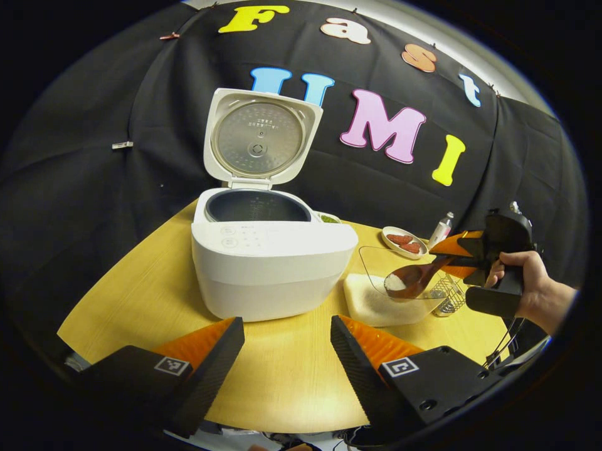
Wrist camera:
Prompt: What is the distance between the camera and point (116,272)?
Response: Around 268 millimetres.

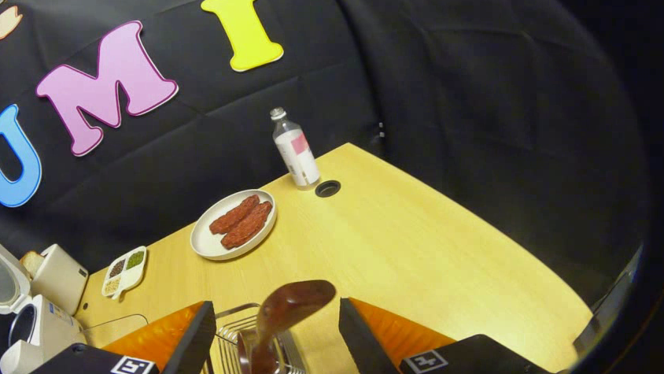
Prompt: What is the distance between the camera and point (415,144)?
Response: Around 840 millimetres.

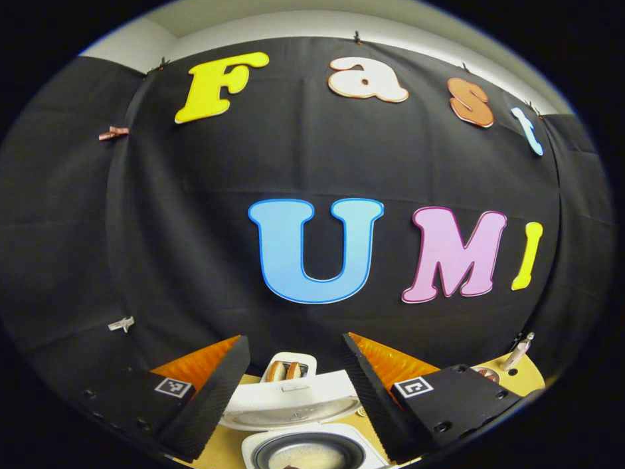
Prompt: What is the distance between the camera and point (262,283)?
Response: Around 540 millimetres.

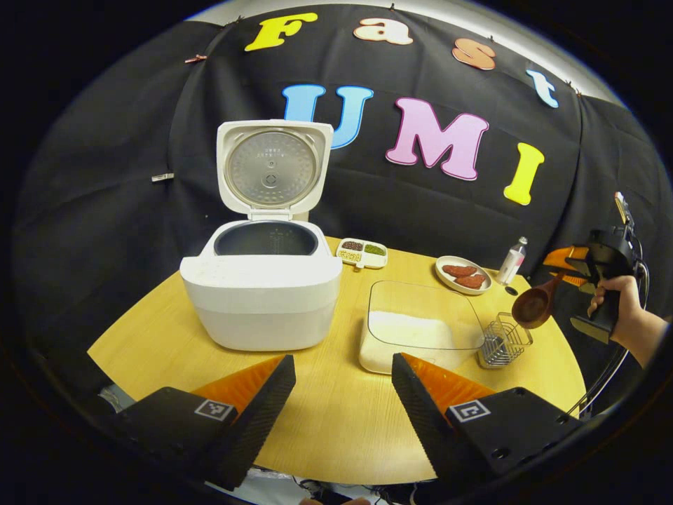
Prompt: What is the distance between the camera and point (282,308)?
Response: Around 266 millimetres.

